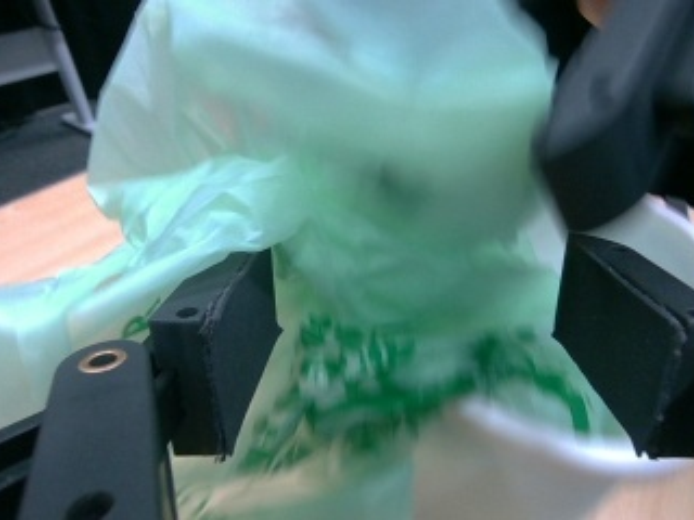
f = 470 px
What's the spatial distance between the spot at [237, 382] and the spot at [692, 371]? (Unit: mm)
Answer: Looks like 74 millimeters.
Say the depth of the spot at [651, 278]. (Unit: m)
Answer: It's about 0.080 meters away.
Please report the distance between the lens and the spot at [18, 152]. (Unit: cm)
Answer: 179.4 centimeters.
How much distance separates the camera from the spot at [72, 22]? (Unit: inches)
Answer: 76.4 inches, roughly.
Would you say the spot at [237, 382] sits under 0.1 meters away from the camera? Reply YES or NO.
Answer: YES.
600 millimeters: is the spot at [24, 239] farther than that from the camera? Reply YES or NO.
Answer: NO.
